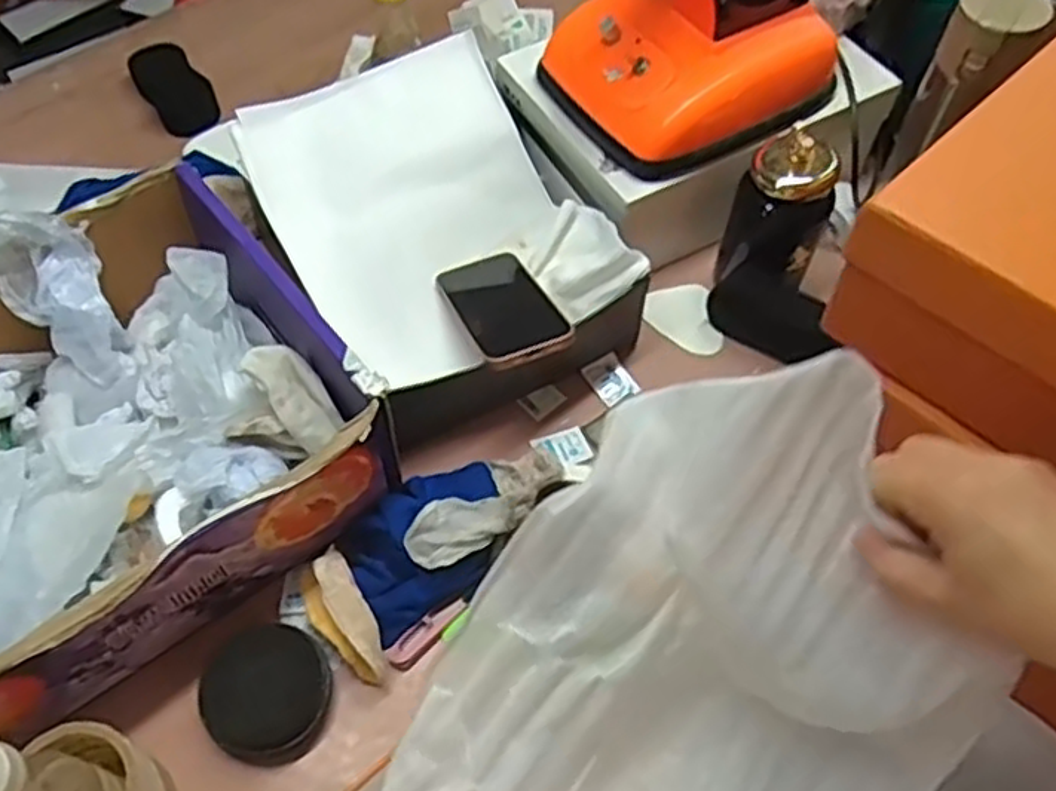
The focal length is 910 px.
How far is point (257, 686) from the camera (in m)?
0.645
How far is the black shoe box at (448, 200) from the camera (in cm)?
80.3
